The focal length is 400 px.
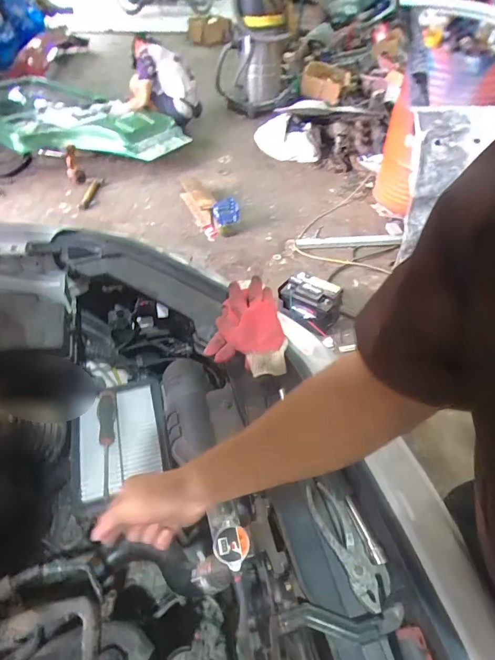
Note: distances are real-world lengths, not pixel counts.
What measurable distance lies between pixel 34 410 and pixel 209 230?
1974mm

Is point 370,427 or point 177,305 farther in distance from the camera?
point 177,305

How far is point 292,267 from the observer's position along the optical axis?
2277 mm

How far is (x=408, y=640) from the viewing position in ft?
1.40

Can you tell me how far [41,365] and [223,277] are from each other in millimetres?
1532

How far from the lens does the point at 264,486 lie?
435 millimetres

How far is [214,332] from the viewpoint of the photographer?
734 mm

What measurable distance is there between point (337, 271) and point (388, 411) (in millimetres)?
1927

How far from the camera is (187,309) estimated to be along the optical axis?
2.539 ft

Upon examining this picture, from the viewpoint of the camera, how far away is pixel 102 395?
2.526 feet

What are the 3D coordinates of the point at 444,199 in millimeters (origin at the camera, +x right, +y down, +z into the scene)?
(128, -85, 259)

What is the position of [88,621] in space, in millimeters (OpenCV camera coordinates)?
(-182, 334, 458)

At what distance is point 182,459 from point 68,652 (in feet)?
0.83

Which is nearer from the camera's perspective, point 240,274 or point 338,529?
point 338,529

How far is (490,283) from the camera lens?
23.4cm

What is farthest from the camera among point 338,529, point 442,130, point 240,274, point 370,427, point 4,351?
point 240,274

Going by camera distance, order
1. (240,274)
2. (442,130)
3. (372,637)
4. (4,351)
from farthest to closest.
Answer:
(240,274)
(442,130)
(4,351)
(372,637)

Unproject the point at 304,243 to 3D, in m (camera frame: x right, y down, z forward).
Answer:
(0.333, -0.508, 2.342)

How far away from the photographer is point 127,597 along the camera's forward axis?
0.75 m

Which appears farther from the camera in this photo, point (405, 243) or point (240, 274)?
point (240, 274)

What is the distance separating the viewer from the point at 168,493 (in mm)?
436

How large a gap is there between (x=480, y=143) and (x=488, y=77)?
0.41 metres

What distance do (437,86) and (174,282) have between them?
183.4 cm
